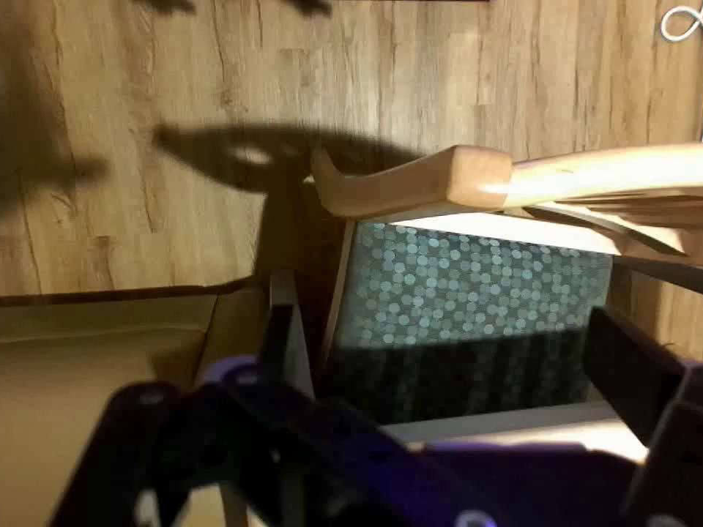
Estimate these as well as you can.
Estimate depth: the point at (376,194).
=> I'd say 16.5 inches.
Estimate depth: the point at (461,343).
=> I'd say 30.7 inches.
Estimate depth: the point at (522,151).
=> I'd say 49.0 inches.
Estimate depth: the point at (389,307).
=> I'd say 29.5 inches.
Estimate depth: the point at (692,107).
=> I'd say 50.9 inches.
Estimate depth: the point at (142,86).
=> I'd say 42.4 inches.
